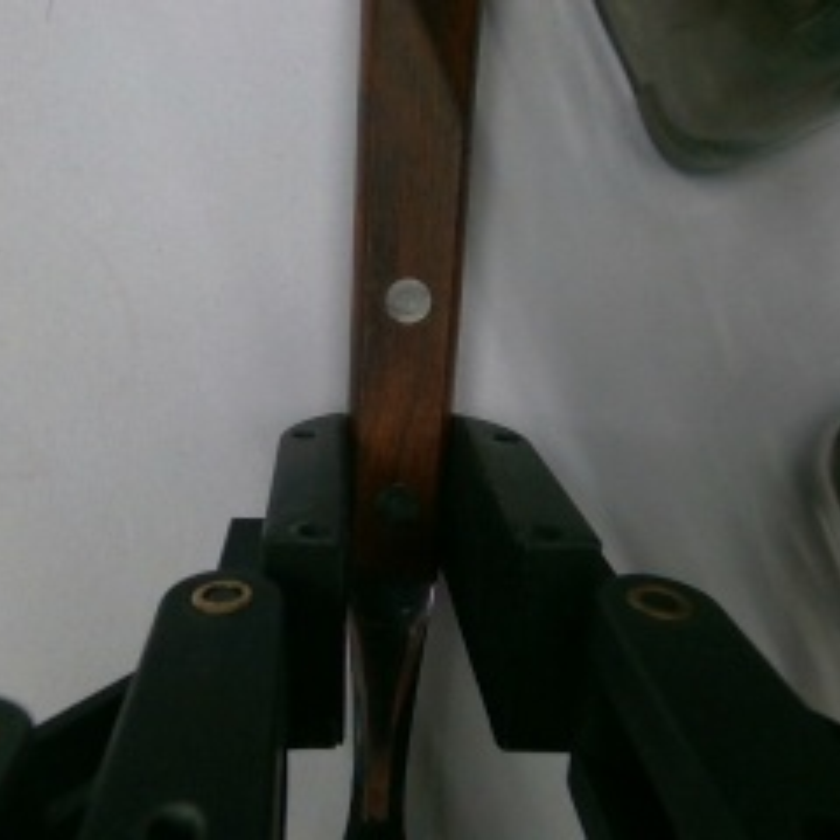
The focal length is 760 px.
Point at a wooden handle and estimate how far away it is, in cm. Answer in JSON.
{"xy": [418, 82], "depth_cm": 7.6}
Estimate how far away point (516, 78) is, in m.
0.10
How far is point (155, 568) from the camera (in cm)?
10.6
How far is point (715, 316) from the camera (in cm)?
10.4
